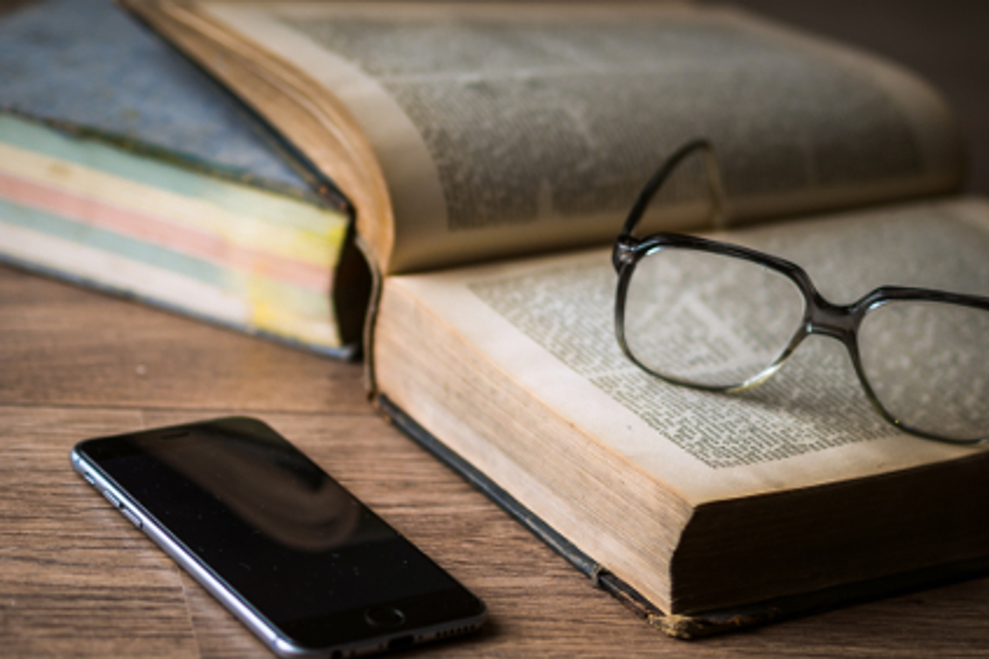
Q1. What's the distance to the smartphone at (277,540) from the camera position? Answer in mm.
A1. about 475 mm

